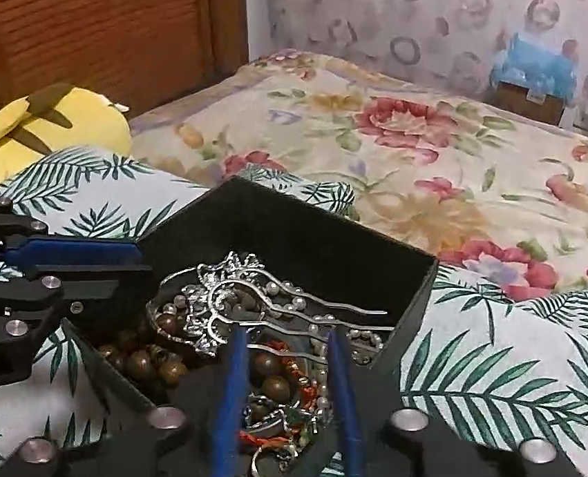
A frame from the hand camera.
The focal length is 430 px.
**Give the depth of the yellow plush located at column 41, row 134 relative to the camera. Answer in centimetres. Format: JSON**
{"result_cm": 60.5}

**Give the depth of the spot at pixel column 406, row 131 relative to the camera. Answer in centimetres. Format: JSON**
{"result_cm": 102.7}

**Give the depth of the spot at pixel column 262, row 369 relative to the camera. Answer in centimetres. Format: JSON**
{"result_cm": 19.5}

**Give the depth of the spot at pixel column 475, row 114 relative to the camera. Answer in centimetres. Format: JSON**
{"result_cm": 110.1}

